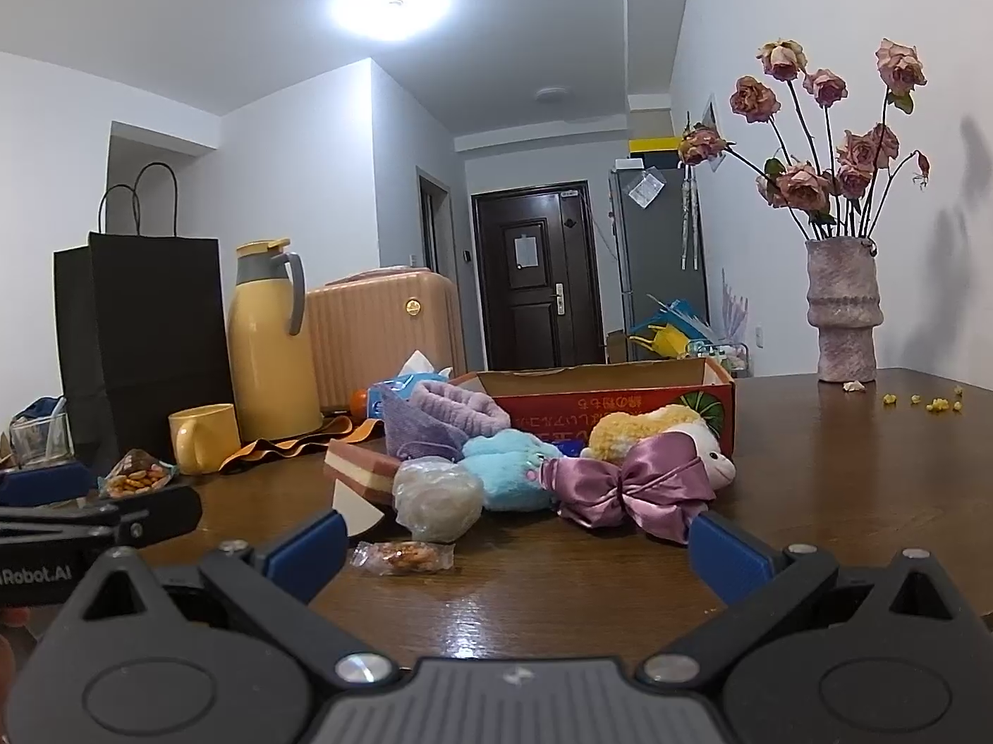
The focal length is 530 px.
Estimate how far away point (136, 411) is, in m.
0.542
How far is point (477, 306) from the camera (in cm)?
516.1
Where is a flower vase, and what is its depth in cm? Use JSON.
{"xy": [842, 313], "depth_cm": 72.6}
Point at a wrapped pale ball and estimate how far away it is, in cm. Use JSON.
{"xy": [439, 497], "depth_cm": 33.4}
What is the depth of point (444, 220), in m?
4.412
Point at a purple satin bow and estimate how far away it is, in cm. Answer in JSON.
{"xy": [629, 490], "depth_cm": 33.0}
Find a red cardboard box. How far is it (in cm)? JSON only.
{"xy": [611, 401], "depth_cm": 48.3}
